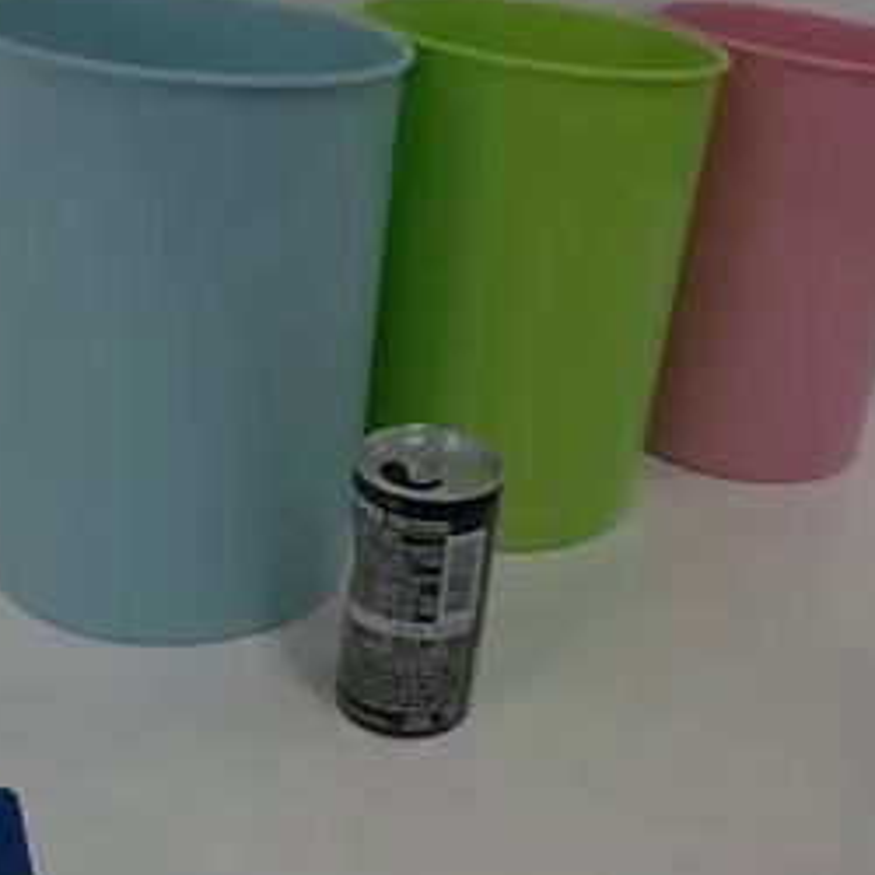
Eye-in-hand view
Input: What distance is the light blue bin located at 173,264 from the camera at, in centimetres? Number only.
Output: 46.1
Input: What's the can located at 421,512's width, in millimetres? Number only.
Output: 46
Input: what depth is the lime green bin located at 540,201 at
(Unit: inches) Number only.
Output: 21.8
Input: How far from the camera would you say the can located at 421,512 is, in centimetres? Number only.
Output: 45.9
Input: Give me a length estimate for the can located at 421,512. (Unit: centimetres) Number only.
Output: 11.2
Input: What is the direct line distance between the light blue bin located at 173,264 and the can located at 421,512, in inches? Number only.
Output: 4.6
